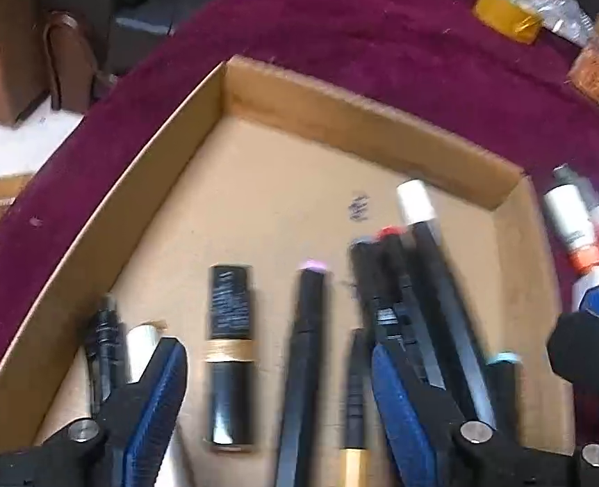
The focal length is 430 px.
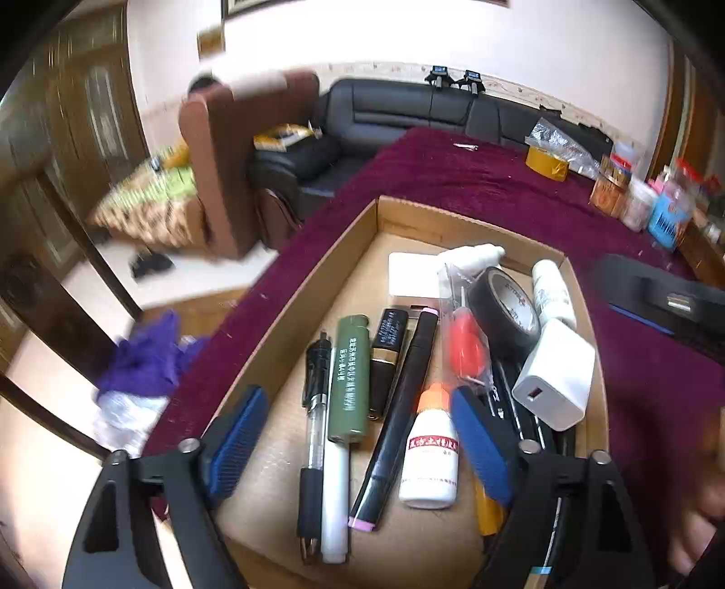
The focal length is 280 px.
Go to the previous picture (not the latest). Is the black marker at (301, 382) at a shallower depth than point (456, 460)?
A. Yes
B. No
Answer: B.
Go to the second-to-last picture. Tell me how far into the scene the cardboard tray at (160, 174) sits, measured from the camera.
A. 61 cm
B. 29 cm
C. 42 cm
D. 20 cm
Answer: D.
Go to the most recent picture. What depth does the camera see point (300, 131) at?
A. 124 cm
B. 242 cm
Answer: A.
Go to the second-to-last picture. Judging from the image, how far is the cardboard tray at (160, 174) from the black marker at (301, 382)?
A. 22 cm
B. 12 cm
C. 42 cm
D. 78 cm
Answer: B.
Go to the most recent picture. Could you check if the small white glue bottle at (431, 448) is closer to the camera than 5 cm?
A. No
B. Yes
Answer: A.
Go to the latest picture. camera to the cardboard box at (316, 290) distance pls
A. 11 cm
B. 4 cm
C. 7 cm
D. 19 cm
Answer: D.
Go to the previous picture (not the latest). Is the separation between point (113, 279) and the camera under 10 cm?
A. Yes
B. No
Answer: B.
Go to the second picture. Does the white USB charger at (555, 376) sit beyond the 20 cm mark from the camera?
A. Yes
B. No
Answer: B.
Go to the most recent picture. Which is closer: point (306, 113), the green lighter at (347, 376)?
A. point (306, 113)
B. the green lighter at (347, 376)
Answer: B.
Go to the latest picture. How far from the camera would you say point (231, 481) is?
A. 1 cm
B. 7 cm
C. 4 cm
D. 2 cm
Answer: B.
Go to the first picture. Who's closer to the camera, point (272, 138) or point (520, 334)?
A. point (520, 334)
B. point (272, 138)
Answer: A.
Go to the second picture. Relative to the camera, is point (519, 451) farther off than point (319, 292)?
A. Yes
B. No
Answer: B.
